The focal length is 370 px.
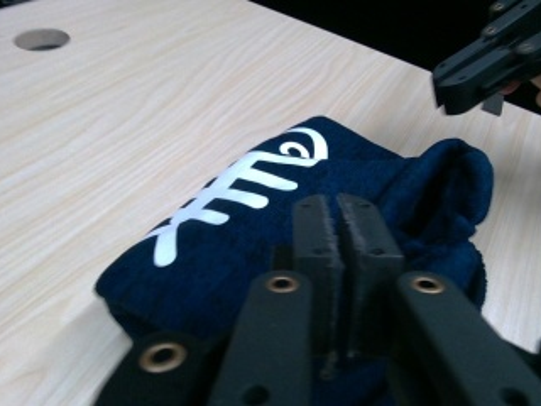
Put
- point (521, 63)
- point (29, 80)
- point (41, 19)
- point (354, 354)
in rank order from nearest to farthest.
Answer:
point (354, 354) < point (521, 63) < point (29, 80) < point (41, 19)

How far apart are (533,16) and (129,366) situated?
0.864ft

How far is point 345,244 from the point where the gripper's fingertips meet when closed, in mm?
21

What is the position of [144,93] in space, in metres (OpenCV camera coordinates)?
(-0.116, -0.101, 0.349)

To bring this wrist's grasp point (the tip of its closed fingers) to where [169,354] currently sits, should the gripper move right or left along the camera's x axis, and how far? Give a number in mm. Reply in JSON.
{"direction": "left", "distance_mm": 35}

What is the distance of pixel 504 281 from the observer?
245mm

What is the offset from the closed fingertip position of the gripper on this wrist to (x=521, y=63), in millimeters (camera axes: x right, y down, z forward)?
(116, -83, 73)

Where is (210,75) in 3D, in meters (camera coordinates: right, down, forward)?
(-0.060, -0.130, 0.380)

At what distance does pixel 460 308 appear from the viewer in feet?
0.206

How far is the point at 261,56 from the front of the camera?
1.363 feet

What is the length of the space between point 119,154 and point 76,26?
8.84 inches

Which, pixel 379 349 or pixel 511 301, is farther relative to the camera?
pixel 511 301

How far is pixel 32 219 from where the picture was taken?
0.249 m

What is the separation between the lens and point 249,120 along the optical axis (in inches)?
13.23

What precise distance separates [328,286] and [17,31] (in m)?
0.467

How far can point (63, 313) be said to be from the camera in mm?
210

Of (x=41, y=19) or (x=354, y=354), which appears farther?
(x=41, y=19)

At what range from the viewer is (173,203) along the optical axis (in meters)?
0.266

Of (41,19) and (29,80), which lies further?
(41,19)

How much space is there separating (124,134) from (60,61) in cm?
13.2

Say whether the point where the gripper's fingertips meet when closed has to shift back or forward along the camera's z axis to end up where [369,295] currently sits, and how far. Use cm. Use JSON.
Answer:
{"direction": "back", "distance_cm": 3.2}

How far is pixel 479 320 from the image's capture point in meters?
0.060

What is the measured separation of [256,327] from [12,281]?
21.6 centimetres

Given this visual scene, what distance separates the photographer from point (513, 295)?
23.9cm

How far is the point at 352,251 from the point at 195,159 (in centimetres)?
23.2

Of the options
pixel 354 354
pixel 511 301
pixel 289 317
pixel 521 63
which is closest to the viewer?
pixel 289 317

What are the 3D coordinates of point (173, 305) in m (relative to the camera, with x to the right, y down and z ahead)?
(-0.043, 0.046, 0.168)
